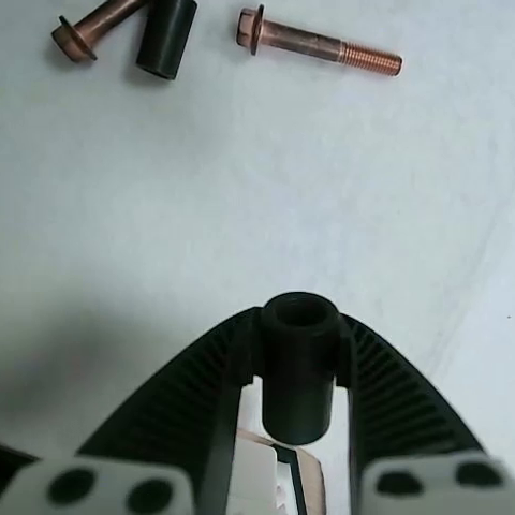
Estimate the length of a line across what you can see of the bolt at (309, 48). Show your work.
Actual size ≈ 6.9 cm
Edges: (238, 23), (385, 76)
Apparent size = √((385 - 238)² + (76 - 23)²) = 156 px
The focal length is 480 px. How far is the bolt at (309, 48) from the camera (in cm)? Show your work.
Distance from the camera = focal length · actual size / apparent size = 480 · 6.9 / 156 = 21.2 cm
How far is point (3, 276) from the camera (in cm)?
22.9
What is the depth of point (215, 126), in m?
0.224
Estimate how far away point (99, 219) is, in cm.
22.8
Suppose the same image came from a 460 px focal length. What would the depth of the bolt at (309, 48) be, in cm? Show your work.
Distance from the camera = focal length · actual size / apparent size = 460 · 6.9 / 156 = 20.3 cm
